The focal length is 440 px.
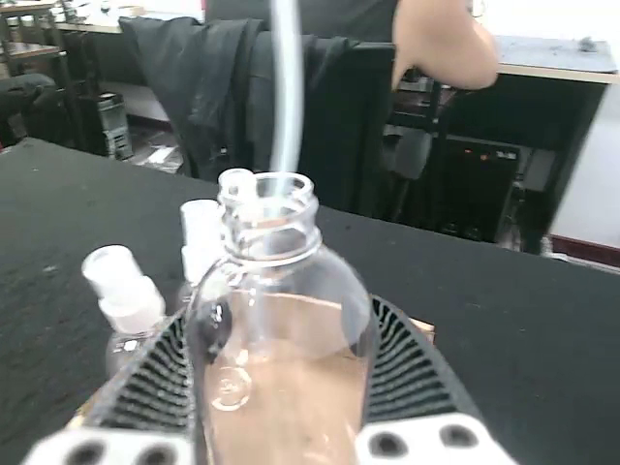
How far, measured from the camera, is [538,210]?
1662 mm

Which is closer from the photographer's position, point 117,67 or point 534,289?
point 534,289

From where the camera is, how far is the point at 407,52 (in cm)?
78.1

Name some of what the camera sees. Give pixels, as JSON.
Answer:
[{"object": "clear bottle", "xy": [276, 350]}]

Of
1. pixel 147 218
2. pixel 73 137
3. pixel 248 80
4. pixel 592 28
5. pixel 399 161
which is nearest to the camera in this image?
pixel 147 218

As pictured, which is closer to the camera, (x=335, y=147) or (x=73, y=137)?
(x=335, y=147)

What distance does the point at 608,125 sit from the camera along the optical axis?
1381 millimetres

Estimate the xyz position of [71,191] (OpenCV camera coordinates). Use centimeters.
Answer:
(-26.0, -4.0, 49.4)

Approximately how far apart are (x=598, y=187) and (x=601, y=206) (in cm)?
6.7

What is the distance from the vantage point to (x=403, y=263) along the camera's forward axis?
39.2cm

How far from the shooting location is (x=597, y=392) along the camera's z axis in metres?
0.29

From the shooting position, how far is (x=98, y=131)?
190.4 centimetres

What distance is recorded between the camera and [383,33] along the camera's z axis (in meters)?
0.69

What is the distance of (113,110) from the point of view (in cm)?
193.7

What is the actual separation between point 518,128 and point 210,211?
58.69 inches

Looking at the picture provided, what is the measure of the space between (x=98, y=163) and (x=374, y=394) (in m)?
0.54

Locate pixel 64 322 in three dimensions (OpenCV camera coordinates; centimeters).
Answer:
(-18.2, 7.2, 33.4)

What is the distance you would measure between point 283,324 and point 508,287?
12.53 inches
